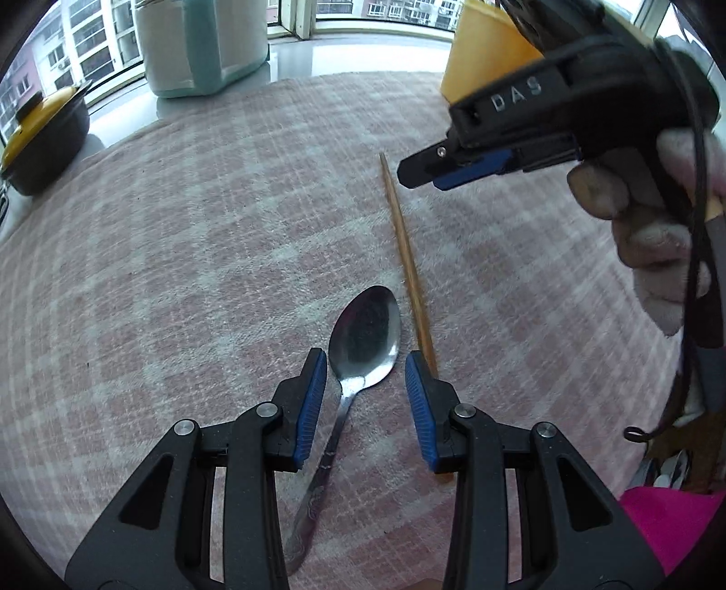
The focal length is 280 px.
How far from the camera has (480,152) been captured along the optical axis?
103mm

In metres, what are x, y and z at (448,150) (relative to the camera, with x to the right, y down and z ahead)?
(0.041, -0.066, 0.121)

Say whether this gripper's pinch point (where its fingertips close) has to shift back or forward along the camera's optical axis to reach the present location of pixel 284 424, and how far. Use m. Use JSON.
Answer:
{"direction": "back", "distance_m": 0.056}

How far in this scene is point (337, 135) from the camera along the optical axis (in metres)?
0.21

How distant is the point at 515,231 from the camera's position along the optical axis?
194 mm

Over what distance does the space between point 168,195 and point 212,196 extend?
4.1cm

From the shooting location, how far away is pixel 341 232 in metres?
0.17

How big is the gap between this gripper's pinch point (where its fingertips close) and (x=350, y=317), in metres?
0.02

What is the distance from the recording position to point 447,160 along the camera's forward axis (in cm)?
12.7

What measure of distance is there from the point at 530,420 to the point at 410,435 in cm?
7.8

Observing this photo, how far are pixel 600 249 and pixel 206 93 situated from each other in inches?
17.57

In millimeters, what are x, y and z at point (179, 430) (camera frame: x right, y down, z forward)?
(-55, 43, 61)

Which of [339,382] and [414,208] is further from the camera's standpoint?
[414,208]

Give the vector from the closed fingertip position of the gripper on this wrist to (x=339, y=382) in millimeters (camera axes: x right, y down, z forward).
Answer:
(-12, 12, 0)

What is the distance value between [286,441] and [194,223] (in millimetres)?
151

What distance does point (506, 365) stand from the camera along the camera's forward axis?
147 mm

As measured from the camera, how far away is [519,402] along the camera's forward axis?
5.43 inches

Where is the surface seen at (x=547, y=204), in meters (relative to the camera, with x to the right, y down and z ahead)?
(0.177, -0.080, 0.219)

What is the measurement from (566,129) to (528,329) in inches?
4.99

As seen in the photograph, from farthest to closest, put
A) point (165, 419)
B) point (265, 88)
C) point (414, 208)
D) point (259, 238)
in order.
1. point (265, 88)
2. point (414, 208)
3. point (259, 238)
4. point (165, 419)

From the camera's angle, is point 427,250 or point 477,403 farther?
point 427,250

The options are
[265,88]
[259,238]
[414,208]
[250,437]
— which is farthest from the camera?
[265,88]

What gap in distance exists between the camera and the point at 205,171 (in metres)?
0.18

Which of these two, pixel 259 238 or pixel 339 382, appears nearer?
pixel 339 382

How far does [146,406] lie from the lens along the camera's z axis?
107 mm

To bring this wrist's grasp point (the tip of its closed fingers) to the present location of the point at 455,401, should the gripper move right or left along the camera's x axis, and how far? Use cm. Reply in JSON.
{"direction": "right", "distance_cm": 3.1}

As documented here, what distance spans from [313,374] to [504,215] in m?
0.19
